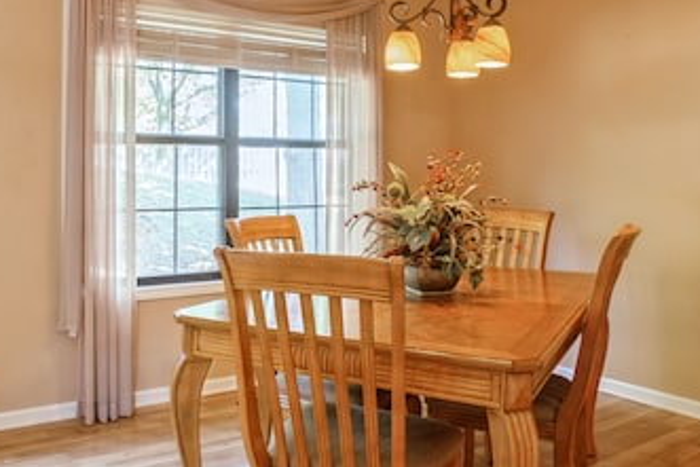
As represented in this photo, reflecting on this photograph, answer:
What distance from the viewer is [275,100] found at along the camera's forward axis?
390 cm

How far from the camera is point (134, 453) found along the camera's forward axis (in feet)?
9.17

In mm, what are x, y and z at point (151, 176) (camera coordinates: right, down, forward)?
(-1090, -312, 3400)

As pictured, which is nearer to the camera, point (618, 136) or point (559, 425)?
point (559, 425)

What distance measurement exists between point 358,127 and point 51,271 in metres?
2.03

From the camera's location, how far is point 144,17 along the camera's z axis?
3182 mm

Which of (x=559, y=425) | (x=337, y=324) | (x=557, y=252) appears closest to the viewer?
(x=337, y=324)

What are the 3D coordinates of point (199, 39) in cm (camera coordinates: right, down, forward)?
(-82, -106, 338)

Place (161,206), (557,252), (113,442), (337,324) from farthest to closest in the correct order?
(557,252), (161,206), (113,442), (337,324)

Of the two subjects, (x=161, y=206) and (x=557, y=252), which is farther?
(x=557, y=252)

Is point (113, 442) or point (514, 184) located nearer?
point (113, 442)

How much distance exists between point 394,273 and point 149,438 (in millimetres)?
2034

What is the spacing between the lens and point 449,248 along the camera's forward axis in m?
2.33

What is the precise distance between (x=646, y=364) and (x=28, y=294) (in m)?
3.30

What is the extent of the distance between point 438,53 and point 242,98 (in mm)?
1619

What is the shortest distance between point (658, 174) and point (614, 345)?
3.26ft

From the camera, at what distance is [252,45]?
359 cm

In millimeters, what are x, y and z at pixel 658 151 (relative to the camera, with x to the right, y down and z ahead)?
(1619, -457, 3795)

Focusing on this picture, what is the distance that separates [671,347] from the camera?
150 inches

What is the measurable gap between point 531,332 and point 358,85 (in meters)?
2.49

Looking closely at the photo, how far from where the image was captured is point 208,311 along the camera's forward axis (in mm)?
1982

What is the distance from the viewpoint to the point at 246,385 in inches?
67.4

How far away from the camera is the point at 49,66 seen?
2919 millimetres
